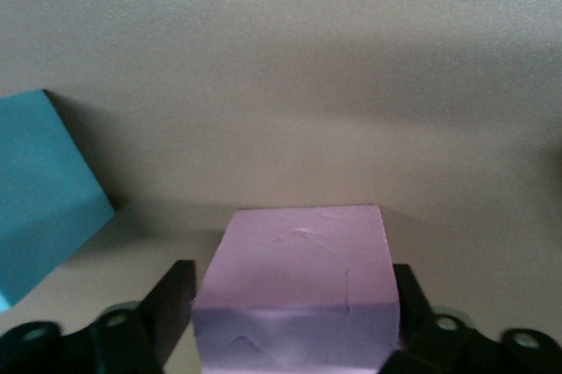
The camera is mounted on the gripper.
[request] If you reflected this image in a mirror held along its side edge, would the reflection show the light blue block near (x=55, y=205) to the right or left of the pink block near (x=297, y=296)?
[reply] right
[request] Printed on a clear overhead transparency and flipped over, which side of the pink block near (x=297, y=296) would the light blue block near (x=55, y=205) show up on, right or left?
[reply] right
